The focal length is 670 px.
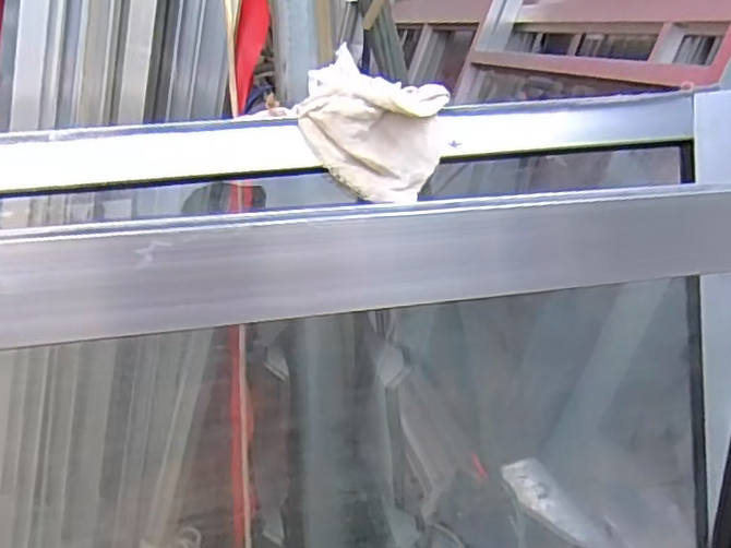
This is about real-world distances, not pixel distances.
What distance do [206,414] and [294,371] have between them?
224mm

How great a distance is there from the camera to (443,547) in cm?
82.0

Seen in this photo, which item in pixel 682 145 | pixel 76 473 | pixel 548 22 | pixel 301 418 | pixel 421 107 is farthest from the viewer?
pixel 548 22

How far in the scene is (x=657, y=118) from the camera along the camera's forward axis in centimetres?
64.2

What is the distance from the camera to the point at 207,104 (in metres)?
0.767

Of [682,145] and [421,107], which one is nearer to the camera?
[421,107]

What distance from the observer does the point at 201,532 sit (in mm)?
943

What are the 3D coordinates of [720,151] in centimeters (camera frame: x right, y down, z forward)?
(34.6, -12.0, 65.4)

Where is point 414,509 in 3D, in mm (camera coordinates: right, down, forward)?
(55, 266, 759)

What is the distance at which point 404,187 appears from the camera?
0.581m

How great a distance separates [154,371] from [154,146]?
0.375 meters

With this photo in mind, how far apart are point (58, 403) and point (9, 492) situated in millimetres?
155

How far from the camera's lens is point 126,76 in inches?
27.61

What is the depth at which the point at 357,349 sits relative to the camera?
744 millimetres

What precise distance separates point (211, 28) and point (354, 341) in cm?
37.8

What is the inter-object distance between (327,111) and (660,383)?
0.828m

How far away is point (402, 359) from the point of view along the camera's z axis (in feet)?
2.275

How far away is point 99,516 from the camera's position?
865 millimetres

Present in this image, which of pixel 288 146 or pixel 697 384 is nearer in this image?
pixel 288 146

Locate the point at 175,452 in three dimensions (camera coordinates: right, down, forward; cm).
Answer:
(-25.1, 23.5, 88.5)

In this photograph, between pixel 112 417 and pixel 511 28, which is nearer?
pixel 112 417

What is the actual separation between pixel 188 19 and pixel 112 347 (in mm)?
385

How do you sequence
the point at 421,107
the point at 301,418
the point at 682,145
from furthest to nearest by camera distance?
the point at 301,418, the point at 682,145, the point at 421,107
